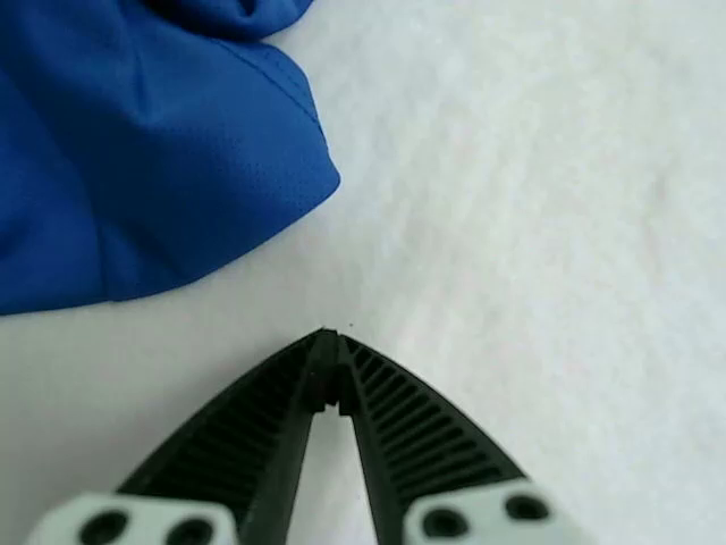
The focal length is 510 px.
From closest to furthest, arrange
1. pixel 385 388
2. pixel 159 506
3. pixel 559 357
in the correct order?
pixel 159 506 → pixel 385 388 → pixel 559 357

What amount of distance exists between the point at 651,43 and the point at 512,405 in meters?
0.100

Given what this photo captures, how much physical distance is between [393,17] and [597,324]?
98 mm

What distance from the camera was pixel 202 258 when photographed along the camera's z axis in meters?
0.133

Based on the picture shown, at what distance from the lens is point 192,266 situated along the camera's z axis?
0.136m

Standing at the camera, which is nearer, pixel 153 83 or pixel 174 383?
pixel 153 83

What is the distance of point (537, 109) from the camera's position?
135 mm

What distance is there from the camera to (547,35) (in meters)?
0.136

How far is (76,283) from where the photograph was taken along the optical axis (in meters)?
0.142

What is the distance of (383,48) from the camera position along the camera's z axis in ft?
0.463

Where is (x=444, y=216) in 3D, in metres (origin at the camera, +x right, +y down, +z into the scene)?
(0.022, -0.015, 0.136)

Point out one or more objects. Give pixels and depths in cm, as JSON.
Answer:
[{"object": "blue shirt", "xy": [136, 148], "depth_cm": 11.4}]

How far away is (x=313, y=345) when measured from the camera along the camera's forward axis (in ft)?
0.407

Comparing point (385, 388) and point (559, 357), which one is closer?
point (385, 388)

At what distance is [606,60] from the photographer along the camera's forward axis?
13.4 cm

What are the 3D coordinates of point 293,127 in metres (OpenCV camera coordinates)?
(-0.016, -0.034, 0.121)

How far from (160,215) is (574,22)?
0.386ft

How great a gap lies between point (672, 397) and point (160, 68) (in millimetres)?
143
